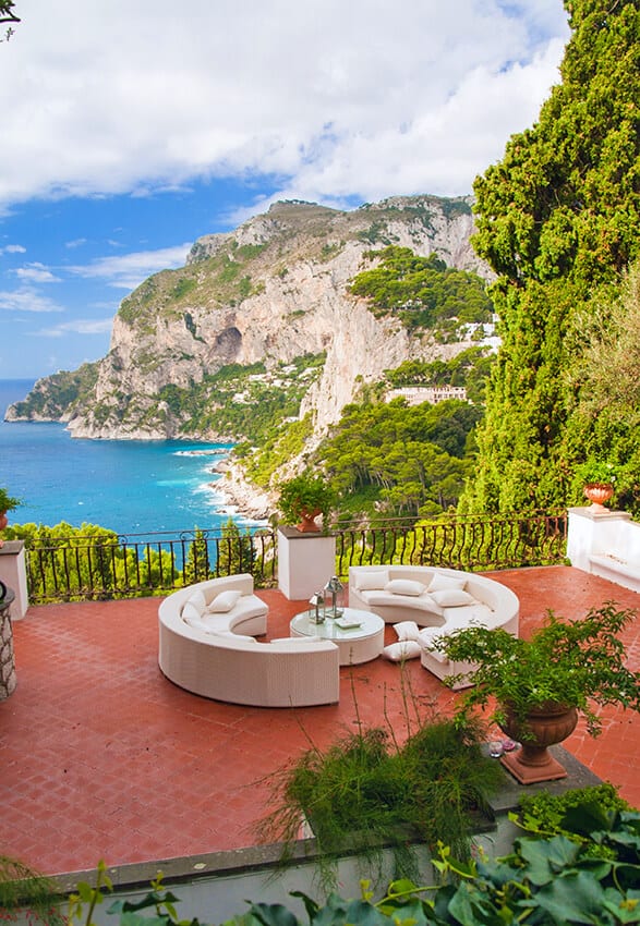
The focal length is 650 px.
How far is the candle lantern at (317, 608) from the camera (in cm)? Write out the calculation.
Opposite edges: (316, 592), (318, 624)
Real span ≈ 29.6 cm
Apparent span = sqrt((318 - 316)^2 + (624 - 592)^2) = 32 px
Distance = focal length * real span / apparent span = 650 * 29.6 / 32 = 601.2 cm
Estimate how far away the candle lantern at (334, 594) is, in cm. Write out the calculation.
Opposite edges: (332, 576), (339, 617)
Real span ≈ 38.5 cm
Apparent span = sqrt((339 - 332)^2 + (617 - 576)^2) = 42 px
Distance = focal length * real span / apparent span = 650 * 38.5 / 42 = 595.8 cm
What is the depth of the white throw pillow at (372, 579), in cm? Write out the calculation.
Opposite edges: (355, 581), (389, 579)
Real span ≈ 35.7 cm
Apparent span = sqrt((389 - 355)^2 + (581 - 579)^2) = 34 px
Distance = focal length * real span / apparent span = 650 * 35.7 / 34 = 682.5 cm
